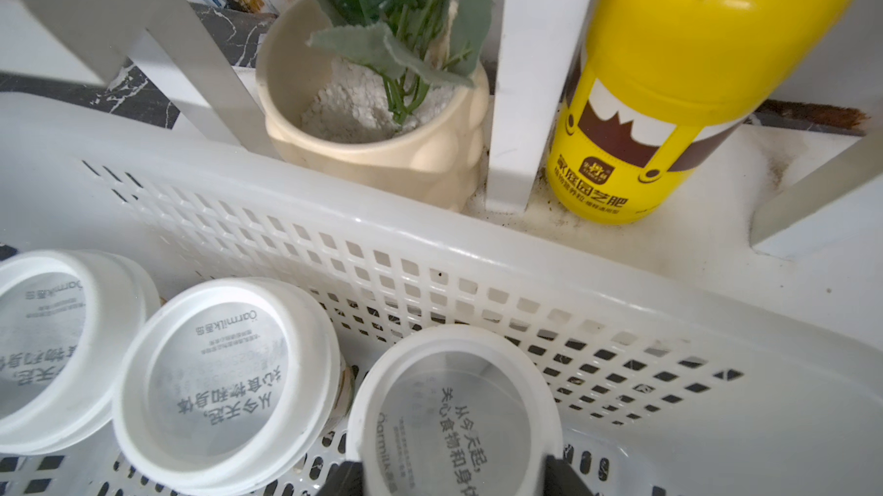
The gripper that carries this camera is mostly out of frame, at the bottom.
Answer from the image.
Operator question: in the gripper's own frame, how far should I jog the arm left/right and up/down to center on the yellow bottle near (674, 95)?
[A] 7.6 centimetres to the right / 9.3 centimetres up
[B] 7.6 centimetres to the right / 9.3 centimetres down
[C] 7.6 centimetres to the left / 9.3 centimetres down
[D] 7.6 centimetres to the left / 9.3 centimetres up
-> A
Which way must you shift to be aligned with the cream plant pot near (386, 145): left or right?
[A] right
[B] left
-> B
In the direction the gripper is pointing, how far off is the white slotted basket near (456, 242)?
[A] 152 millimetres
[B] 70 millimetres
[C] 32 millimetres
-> C
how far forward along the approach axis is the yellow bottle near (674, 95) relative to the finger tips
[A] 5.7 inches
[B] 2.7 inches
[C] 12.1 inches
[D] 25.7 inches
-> B
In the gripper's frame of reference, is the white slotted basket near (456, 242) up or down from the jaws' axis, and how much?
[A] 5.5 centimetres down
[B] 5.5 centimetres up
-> B
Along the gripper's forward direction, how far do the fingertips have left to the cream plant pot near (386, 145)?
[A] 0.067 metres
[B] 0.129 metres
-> A
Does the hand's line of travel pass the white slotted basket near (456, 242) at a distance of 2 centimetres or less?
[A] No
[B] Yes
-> A
